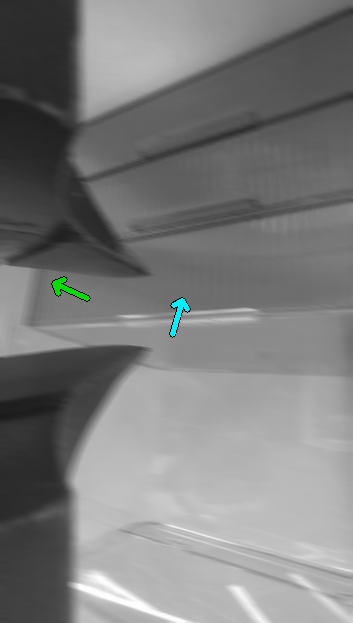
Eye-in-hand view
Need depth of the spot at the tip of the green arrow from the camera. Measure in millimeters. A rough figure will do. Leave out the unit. 201
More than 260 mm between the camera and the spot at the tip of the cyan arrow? nope
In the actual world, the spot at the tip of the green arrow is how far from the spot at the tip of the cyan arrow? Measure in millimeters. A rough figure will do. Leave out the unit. 93
